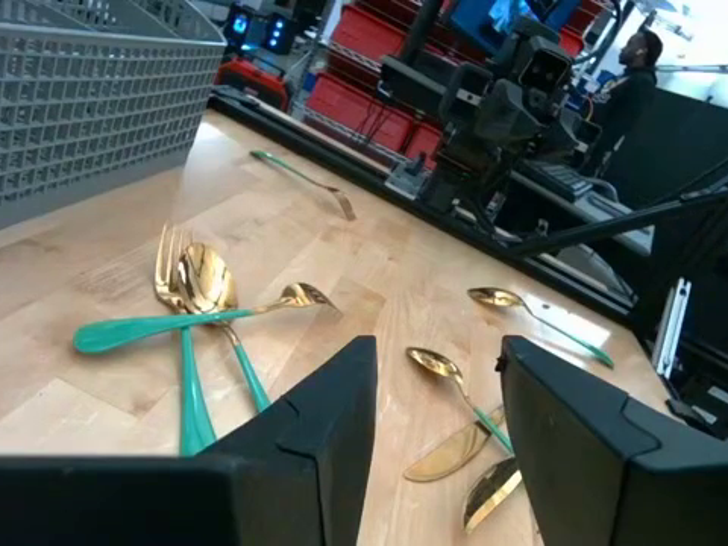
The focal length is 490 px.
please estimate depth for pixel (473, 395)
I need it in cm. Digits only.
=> 39.9
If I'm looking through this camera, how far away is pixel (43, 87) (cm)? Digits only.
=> 31.3
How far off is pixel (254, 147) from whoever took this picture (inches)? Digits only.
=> 25.6
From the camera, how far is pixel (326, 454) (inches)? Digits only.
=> 2.4
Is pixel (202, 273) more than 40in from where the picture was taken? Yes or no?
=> no
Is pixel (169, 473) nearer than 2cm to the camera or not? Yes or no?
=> no
